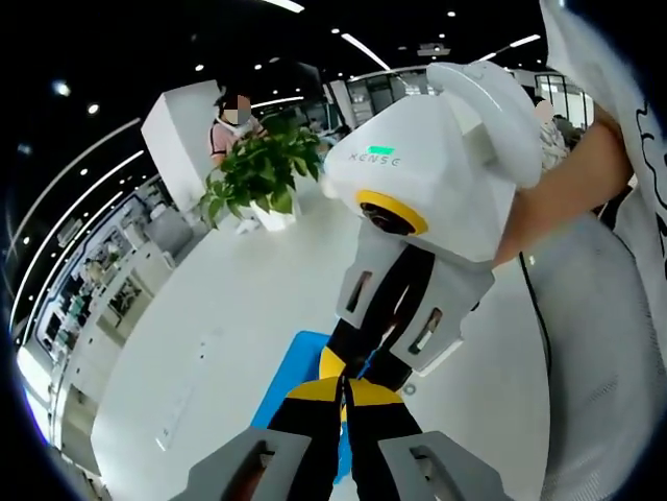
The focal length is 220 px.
Distance between the surface at (350, 80) and the surface at (163, 319) please
(Unit: centimeters)

Approx. 626.0 cm.

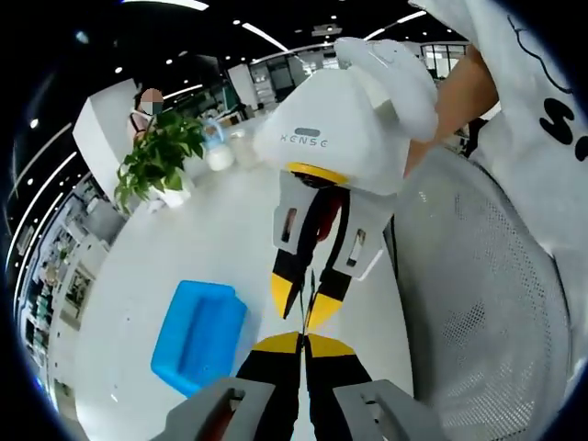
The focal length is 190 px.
Distance between the surface at (209, 121) and the surface at (348, 218) please
(Unit: centimeters)

Approx. 70.5 cm.

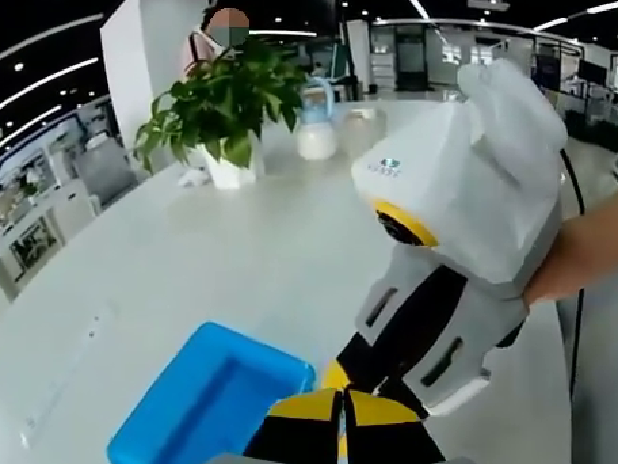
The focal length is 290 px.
Distance between the surface at (152, 409) and the surface at (476, 299) please
(Unit: centimeters)

Approx. 26.3 cm.

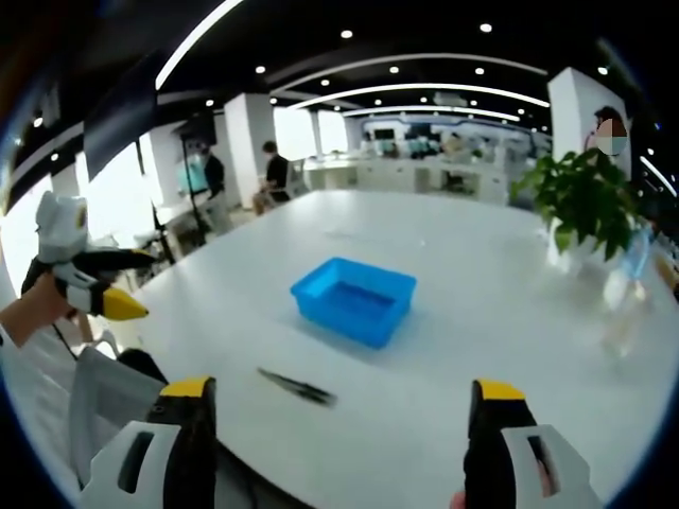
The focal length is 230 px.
Distance between the surface at (360, 167) and the surface at (195, 391) please
(Unit: centimeters)

Approx. 287.5 cm.

